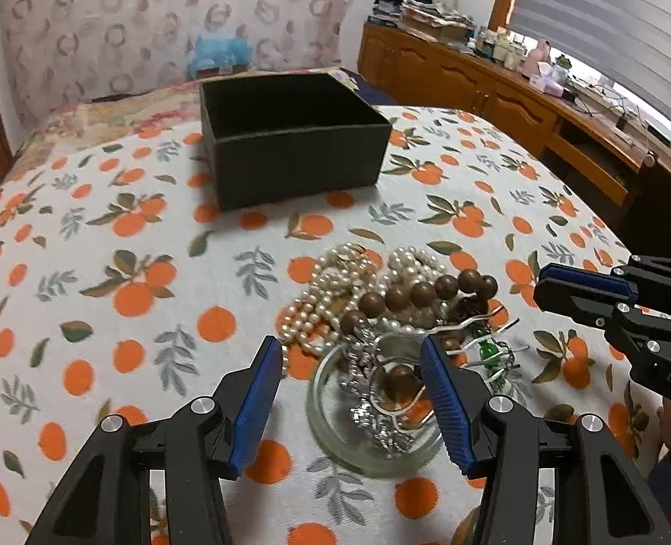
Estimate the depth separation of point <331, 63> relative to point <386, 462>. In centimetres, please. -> 173.9
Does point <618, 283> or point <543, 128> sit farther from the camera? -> point <543, 128>
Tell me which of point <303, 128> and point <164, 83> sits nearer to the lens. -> point <303, 128>
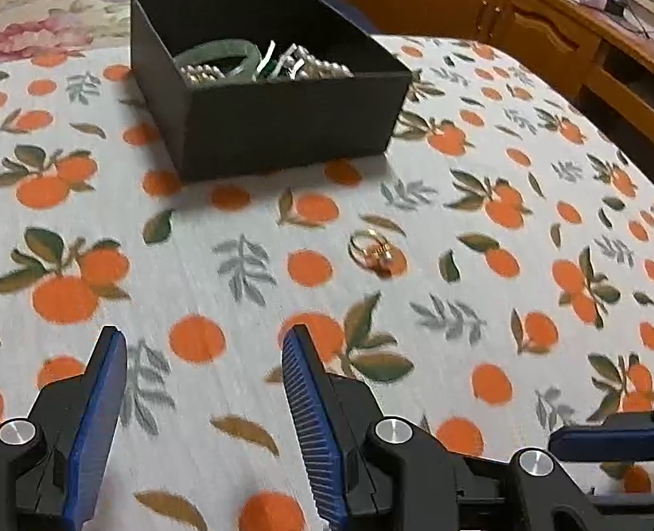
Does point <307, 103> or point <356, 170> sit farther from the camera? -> point <356, 170>
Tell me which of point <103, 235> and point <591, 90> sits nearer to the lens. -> point <103, 235>
